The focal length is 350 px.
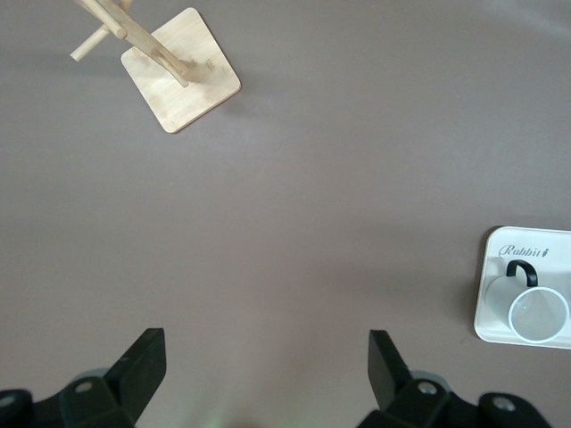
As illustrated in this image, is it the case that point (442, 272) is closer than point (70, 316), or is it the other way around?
point (442, 272)

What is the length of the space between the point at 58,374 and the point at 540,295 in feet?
3.035

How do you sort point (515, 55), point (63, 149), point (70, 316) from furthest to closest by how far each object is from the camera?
point (70, 316)
point (63, 149)
point (515, 55)

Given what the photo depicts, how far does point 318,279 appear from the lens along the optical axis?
65.3 cm

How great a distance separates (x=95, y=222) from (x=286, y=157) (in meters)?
0.386

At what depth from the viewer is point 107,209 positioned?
65.4 centimetres

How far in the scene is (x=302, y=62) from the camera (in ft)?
1.987

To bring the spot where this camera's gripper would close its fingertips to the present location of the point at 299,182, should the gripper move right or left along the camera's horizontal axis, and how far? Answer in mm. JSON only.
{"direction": "right", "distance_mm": 30}

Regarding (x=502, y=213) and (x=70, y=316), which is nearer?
(x=502, y=213)

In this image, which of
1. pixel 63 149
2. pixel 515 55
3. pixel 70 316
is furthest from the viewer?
pixel 70 316

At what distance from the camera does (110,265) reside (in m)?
0.668

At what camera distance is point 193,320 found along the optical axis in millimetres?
675

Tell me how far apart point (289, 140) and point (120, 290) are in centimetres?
43.7

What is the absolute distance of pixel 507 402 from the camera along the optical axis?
0.097 meters

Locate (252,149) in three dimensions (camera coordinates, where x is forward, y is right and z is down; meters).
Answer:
(0.628, -0.064, -0.124)

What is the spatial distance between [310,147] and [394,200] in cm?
18.1

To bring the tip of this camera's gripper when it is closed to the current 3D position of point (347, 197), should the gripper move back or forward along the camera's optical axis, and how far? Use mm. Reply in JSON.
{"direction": "forward", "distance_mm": 467}

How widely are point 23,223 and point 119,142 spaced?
0.252 m

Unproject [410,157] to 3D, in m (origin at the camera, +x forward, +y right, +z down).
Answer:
(0.618, 0.219, -0.108)

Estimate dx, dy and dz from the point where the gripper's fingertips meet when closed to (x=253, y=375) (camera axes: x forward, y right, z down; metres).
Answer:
(0.520, -0.058, 0.252)

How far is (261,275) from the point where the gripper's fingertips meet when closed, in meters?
0.497

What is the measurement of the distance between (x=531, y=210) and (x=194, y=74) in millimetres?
653

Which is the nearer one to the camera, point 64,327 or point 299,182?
point 299,182

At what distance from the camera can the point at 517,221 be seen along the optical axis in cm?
62.4

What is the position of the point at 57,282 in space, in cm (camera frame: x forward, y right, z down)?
(67.7, -45.6, 12.7)

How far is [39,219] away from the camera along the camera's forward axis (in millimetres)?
662

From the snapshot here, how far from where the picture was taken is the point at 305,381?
0.681m
